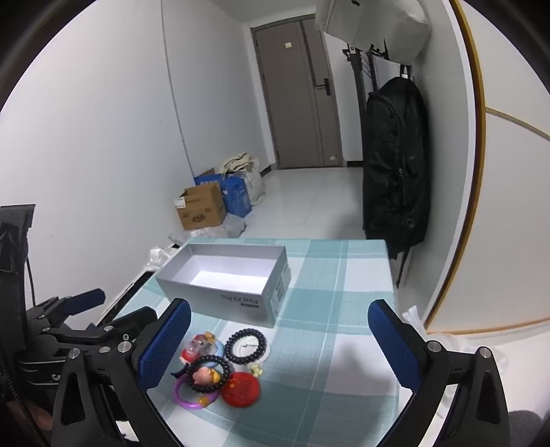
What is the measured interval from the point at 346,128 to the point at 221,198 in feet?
5.565

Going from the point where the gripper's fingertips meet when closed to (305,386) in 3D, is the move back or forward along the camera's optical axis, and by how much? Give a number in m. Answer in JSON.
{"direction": "forward", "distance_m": 0.046}

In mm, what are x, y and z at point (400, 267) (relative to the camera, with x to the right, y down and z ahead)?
(411, 99, 638)

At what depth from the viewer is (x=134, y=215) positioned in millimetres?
956

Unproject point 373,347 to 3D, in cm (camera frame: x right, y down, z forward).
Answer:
(10.3, 12.0, 19.5)

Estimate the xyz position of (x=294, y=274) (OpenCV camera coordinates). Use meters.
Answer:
(0.021, 0.057, 0.332)

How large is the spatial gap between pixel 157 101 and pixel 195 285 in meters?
1.323

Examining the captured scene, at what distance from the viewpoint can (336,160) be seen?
234.0 cm

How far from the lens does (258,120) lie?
223.7 cm

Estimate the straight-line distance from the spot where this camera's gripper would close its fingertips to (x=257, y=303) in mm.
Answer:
108

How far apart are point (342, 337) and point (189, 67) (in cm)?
183.3

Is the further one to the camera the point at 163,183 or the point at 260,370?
the point at 163,183

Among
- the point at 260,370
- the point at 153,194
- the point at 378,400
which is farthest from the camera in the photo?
the point at 153,194

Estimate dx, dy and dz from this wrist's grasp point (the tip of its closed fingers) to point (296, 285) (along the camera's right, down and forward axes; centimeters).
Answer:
(2.3, 3.3, 18.2)

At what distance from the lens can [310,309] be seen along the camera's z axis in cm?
26.5

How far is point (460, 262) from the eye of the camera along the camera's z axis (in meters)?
0.303

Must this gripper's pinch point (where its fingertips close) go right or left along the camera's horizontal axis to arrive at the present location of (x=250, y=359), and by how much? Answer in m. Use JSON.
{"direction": "left", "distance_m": 0.034}

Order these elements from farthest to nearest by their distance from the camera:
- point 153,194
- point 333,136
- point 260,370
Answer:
point 333,136 > point 153,194 > point 260,370

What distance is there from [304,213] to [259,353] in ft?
4.297

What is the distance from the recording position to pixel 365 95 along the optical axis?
768 millimetres

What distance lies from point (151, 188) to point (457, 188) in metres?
1.333

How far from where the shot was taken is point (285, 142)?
95.66 inches

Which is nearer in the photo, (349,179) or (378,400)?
(378,400)

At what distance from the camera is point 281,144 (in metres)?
2.459

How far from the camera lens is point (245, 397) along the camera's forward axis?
0.167 metres

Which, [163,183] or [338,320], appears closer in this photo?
[338,320]

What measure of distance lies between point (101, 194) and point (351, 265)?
110.6 centimetres
